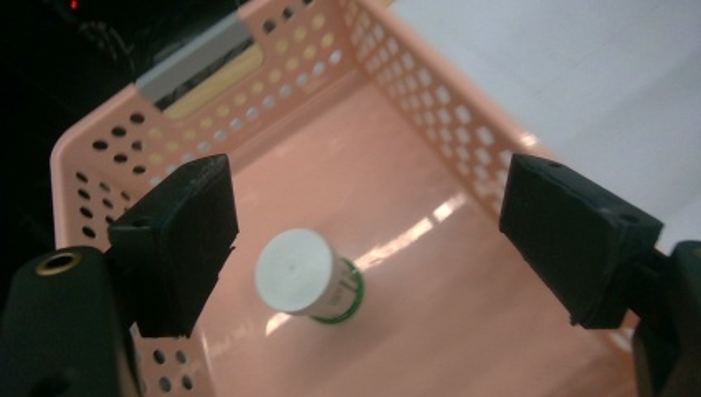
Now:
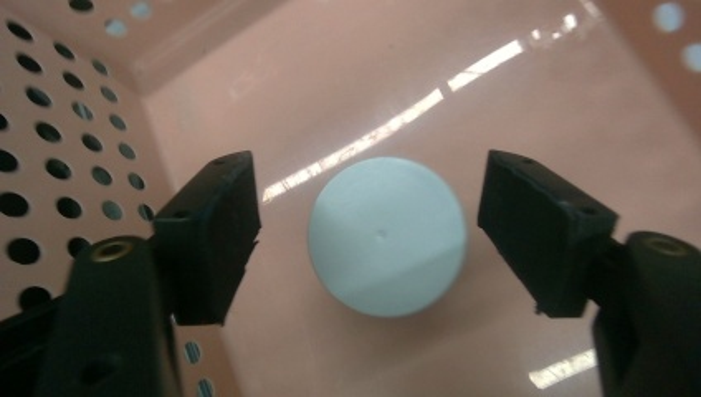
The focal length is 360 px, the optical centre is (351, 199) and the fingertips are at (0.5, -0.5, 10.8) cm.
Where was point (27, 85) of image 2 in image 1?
[81, 205]
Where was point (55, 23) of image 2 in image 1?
[102, 172]
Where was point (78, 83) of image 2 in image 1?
[110, 205]
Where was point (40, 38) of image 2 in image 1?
[92, 180]
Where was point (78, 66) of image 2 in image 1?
[112, 195]
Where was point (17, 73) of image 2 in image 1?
[76, 199]
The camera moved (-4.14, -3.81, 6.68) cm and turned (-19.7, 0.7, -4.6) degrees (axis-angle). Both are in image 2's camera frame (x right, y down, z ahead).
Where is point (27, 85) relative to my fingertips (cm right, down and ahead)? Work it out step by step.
In image 1: (81, 205)
Lens distortion: small
Corrected for the turn = (81, 205) rotated by (19.7, -0.7, 4.6) degrees = (61, 52)
Shift in x = 61 − 27 = 34 px
Pixels from centre = 61 − 351 = -290 px
Depth = (focal length × move right − pixels from centre × move ahead) / shift = (360 × (-4.14) − (-290) × 6.68) / 34 = (-1490.4 − (-1937.2)) / 34 = 446.8 / 34 = 13.1 cm
Right of the camera = (x − centre x) × depth / focal length = (27 − 351) × 13.1 / 360 = -11.8 cm
Down from the camera = (y − centre y) × depth / focal length = (85 − 199) × 13.1 / 360 = -4.1 cm
Offset = (right, down, depth) − fingertips = (-11.8, -4.1, 13.1) − (0.5, -0.5, 10.8) = (-12.3, -3.6, 2.3) cm
Between the fingers? no
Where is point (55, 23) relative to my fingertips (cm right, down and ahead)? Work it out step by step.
In image 1: (102, 172)
Lens distortion: small
Corrected for the turn = (102, 172) rotated by (19.7, -0.7, 4.6) degrees = (78, 14)
Shift in x = 78 − 55 = 23 px
Pixels from centre = 78 − 351 = -273 px
Depth = (focal length × move right − pixels from centre × move ahead) / shift = (360 × (-4.14) − (-273) × 6.68) / 23 = (-1490.4 − (-1823.64)) / 23 = 333.24 / 23 = 14.5 cm
Right of the camera = (x − centre x) × depth / focal length = (55 − 351) × 14.5 / 360 = -11.9 cm
Down from the camera = (y − centre y) × depth / focal length = (23 − 199) × 14.5 / 360 = -7.1 cm
Offset = (right, down, depth) − fingertips = (-11.9, -7.1, 14.5) − (0.5, -0.5, 10.8) = (-12.4, -6.6, 3.7) cm
Between the fingers? no
